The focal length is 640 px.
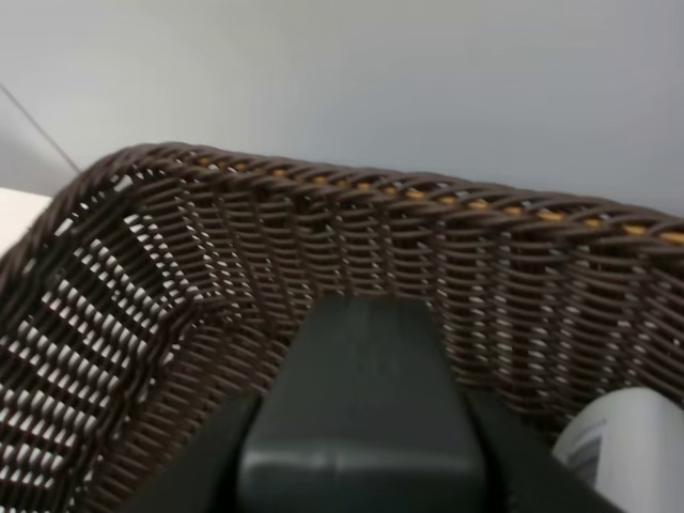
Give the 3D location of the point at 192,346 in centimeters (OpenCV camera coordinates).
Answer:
(-7.3, 4.4, 32.3)

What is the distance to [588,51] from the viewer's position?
20.0 centimetres

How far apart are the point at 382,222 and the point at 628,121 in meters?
0.088

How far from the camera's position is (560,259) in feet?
0.670

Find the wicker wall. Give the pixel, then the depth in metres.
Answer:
(161, 278), 0.317 metres

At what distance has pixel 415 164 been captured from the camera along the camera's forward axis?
0.283m

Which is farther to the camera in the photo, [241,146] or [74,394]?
[241,146]

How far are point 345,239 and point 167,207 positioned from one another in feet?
0.309

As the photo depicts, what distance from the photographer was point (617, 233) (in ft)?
0.619

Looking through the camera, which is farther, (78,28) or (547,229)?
(78,28)

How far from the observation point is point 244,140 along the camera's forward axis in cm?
33.4

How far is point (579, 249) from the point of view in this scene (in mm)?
199

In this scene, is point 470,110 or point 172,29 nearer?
point 470,110

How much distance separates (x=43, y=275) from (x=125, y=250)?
0.039m

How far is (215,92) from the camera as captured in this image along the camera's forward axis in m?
0.312

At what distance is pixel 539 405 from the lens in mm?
250

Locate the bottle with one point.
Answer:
(639, 454)

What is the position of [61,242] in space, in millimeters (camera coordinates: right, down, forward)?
(-121, -8, 282)

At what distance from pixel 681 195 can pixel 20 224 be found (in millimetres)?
408
